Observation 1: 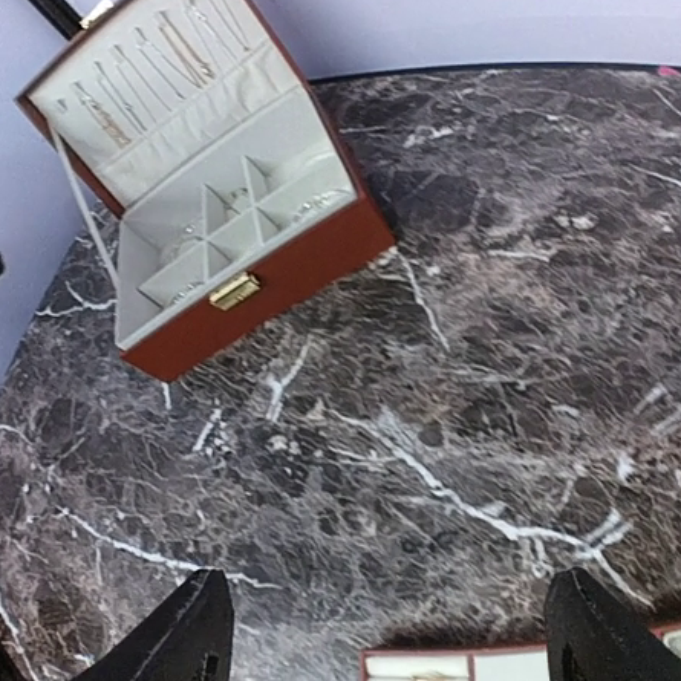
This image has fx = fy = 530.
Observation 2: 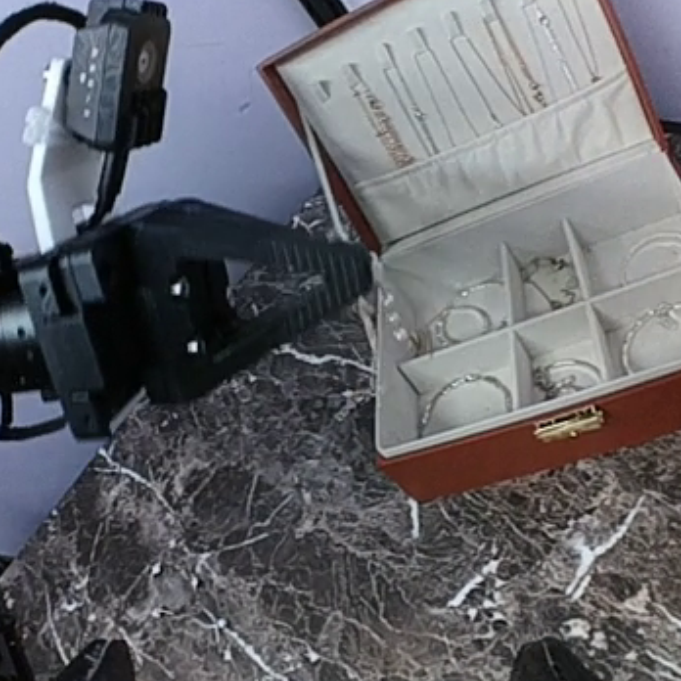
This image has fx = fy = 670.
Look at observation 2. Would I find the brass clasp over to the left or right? Right.
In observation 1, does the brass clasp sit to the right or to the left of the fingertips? Left.
